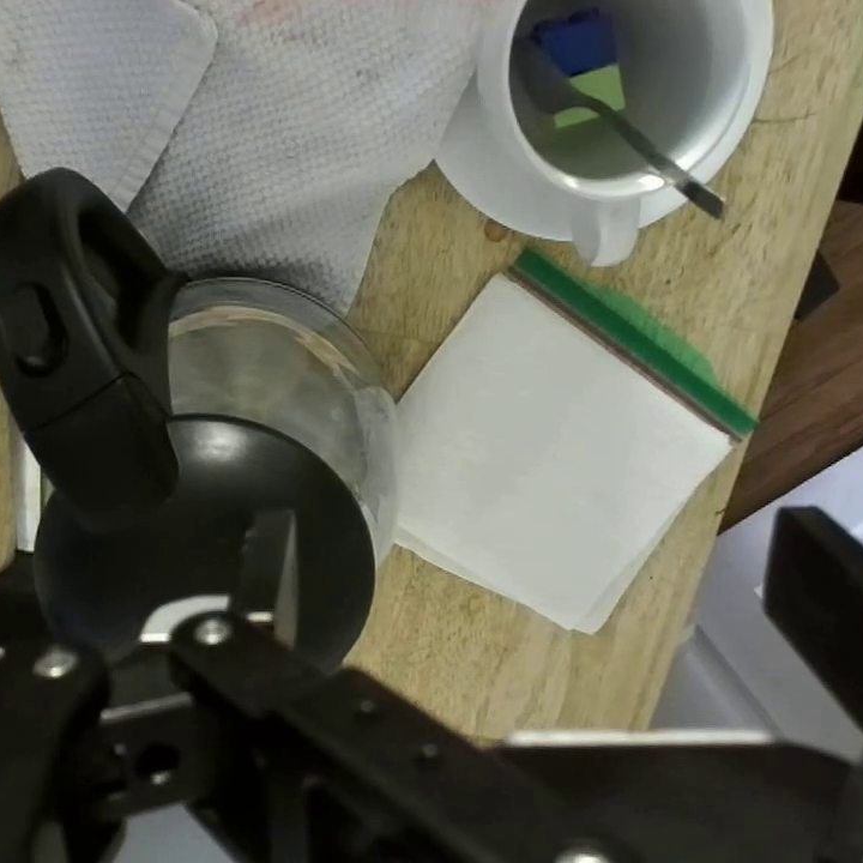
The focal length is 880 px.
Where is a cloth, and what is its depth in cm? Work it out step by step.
Location: (560, 457)
Opposite edges: (415, 382), (651, 552)
Size in pixels = √((651 − 415)² + (552 − 382)²) = 291 px
True size ≈ 16.5 cm
Depth = focal length × true size ÷ size in pixels = 880 × 16.5 ÷ 291 = 49.9 cm
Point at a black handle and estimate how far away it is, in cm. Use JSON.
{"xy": [70, 273], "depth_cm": 27.5}
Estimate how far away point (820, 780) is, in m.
0.089
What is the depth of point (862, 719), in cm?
13.3
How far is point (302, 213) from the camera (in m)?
0.407
